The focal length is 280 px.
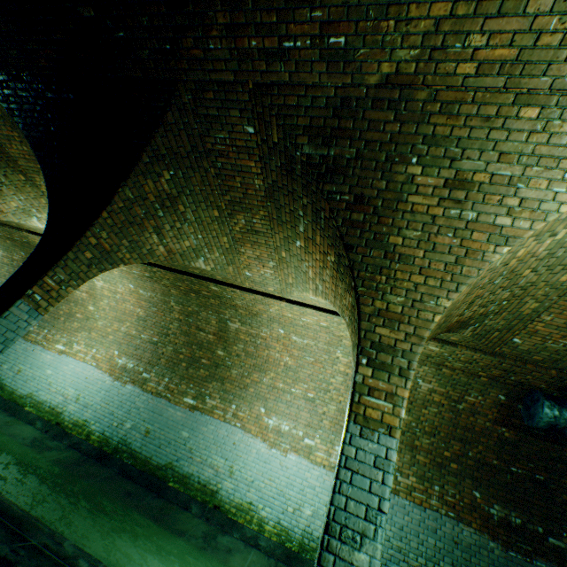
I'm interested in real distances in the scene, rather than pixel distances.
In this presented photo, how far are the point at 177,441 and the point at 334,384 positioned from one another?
4.24 m

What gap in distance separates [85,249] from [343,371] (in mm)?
5992

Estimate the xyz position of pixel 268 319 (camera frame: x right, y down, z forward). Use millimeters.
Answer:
(-379, 929, 7344)

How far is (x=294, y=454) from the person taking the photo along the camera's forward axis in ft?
22.3

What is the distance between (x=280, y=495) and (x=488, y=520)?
429cm

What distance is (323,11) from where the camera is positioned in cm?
238

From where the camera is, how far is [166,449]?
7129 millimetres

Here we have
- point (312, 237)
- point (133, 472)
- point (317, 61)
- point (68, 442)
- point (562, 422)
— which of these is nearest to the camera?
point (317, 61)

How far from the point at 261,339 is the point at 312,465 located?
10.5 ft

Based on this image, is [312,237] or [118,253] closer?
[312,237]

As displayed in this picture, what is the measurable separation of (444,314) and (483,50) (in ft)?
7.98

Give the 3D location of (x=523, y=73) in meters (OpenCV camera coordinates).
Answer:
(1.89, -1.65, 2.23)

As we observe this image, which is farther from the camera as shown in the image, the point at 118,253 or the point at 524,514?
the point at 524,514

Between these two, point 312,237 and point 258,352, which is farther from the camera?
point 258,352

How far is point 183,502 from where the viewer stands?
20.8ft

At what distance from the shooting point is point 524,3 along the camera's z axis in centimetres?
197

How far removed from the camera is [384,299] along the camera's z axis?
3.12 metres

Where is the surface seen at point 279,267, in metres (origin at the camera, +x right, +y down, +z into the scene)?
(-0.08, -0.30, 5.55)

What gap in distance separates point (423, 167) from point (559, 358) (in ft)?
14.2

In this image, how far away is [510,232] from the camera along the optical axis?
2820mm

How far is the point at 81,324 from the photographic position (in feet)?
31.2

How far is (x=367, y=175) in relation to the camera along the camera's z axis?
313 centimetres

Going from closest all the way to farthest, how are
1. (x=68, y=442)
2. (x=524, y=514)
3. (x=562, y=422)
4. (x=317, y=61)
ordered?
(x=317, y=61), (x=562, y=422), (x=524, y=514), (x=68, y=442)
